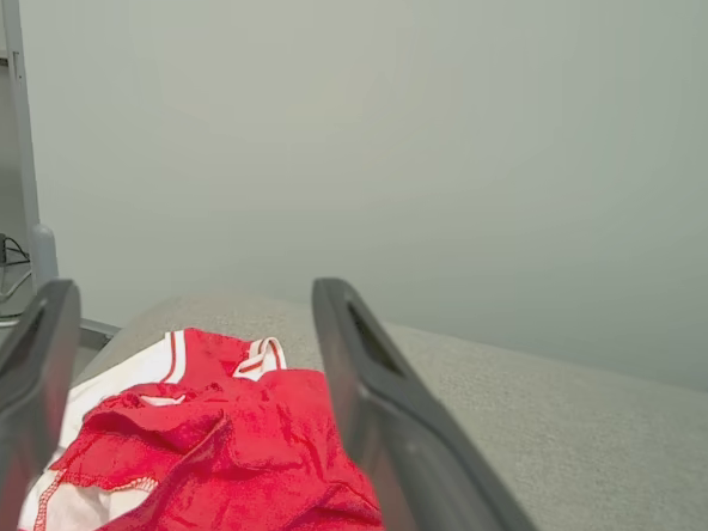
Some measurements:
The distance between the lens and pixel (334, 54) is 667 millimetres.
In this photo, of pixel (1, 244) and pixel (547, 414), the more distant one is pixel (1, 244).
The straight-line distance between pixel (322, 184) and pixel (284, 516) is 514 millimetres.
Pixel (238, 32) has a depth from the camera of 660 millimetres.
Pixel (322, 184) lies at roughly 746 millimetres from the camera.
